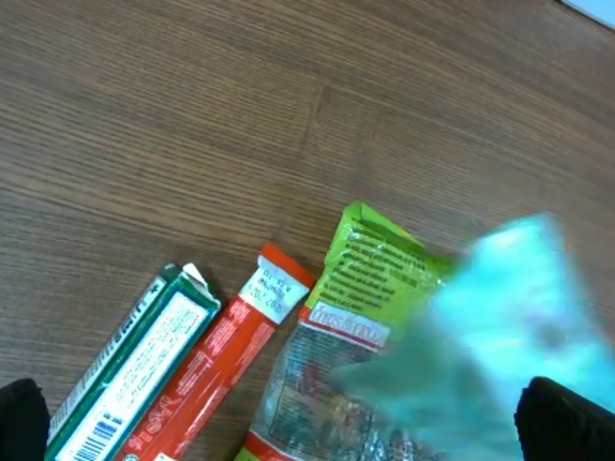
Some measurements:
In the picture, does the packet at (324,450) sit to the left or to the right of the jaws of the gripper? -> right
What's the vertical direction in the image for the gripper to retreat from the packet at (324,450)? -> up
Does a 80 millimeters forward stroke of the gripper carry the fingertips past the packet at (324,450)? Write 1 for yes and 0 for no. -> 0
